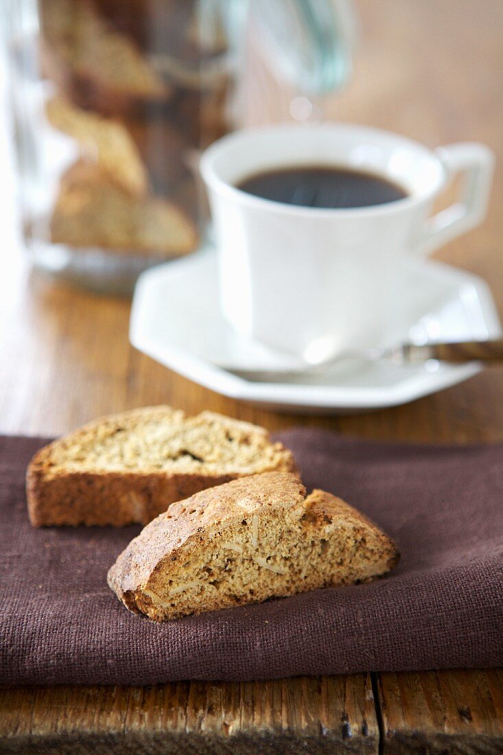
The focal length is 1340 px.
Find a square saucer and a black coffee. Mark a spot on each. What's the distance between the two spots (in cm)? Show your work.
Square saucer: pixel (344, 387), depth ≈ 47.7 cm
Black coffee: pixel (322, 187), depth ≈ 48.5 cm
Difference in the image plane ≈ 7.3 cm
Depth difference = 48.5 - 47.7 = 0.8 cm
Total distance = sqrt(difference in the image plane^2 + depth difference^2) = sqrt(7.3^2 + 0.8^2) = 7.3 cm
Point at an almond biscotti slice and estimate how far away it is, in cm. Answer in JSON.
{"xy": [246, 549], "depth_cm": 36.5}
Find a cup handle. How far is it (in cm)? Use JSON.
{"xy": [469, 196], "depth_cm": 50.5}
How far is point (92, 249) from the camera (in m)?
0.538
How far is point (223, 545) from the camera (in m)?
0.363
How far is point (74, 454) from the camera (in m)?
0.405
